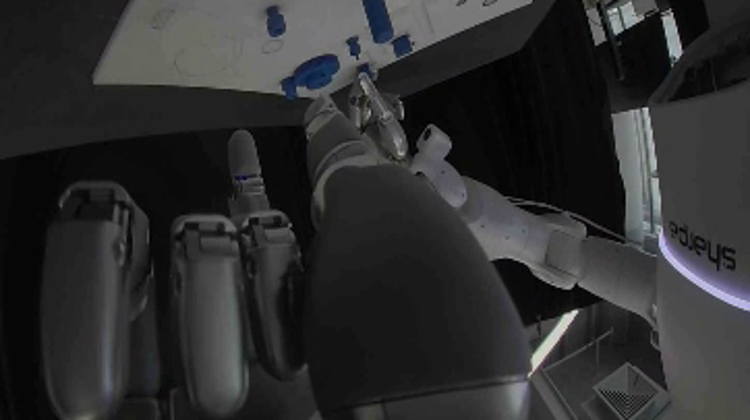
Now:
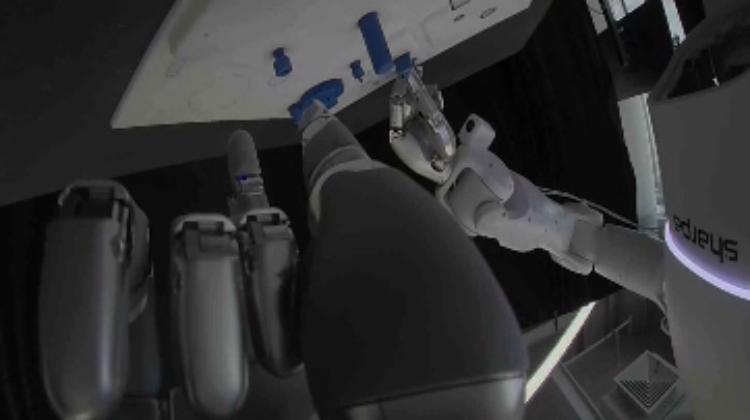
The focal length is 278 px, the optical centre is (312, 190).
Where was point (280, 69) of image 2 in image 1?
[273, 30]
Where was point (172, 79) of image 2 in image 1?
[159, 32]
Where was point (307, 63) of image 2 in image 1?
[302, 27]
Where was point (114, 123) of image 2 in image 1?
[96, 78]
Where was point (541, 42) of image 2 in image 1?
[539, 47]
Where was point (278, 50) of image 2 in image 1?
[273, 8]
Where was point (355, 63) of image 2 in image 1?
[352, 39]
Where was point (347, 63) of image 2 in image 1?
[343, 38]
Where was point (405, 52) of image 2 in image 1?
[404, 34]
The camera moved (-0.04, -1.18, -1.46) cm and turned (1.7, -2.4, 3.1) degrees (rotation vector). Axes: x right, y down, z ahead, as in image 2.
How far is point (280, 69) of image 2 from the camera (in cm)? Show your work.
Match in image 1: (273, 30)
Lens distortion: too large to triangulate
Estimated depth ≈ 19.4 cm
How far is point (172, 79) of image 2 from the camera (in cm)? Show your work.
Match in image 1: (159, 32)
Lens distortion: too large to triangulate
Estimated depth ≈ 19.3 cm
